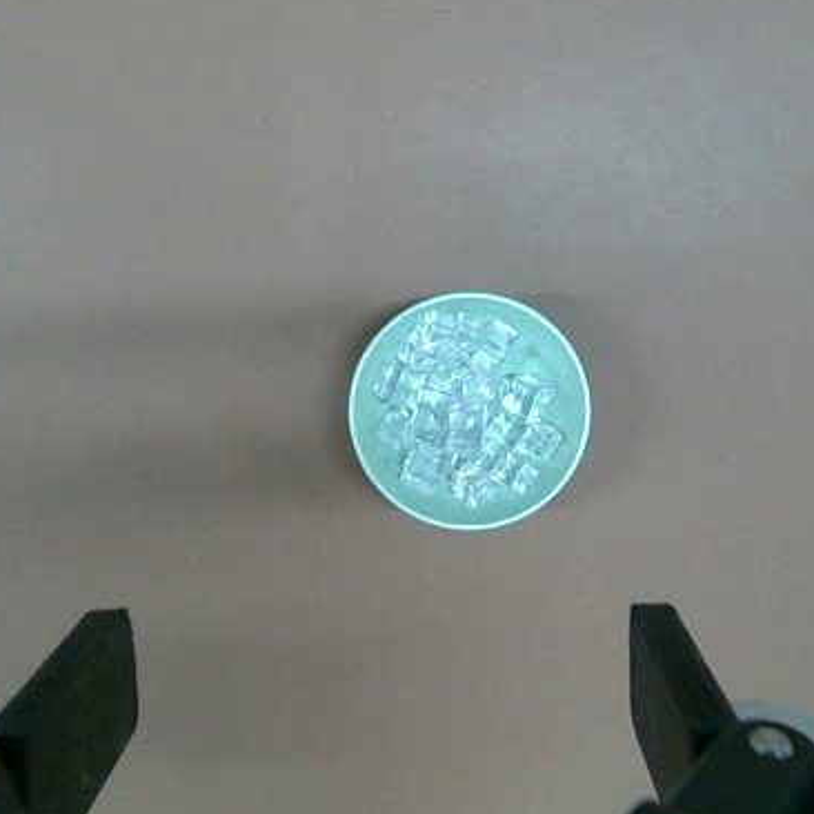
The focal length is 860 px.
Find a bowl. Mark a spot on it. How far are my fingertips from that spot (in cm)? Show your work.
Where the fingertips would meet: pixel (382, 623), depth: about 16.4 cm
Bowl: pixel (365, 417), depth: about 50.3 cm
Forward = object depth - fingertip depth = 50.3 - 16.4 = 33.9 cm
Right of the fingertips: about -3.2 cm
Down from the fingertips: about 0.2 cm
Distance = sqrt(forward^2 + right^2 + down^2) = sqrt(33.9^2 + (-3.2)^2 + 0.2^2) = 34.1 cm
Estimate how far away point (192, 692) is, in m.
0.554
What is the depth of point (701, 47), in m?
0.509
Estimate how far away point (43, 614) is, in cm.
55.0
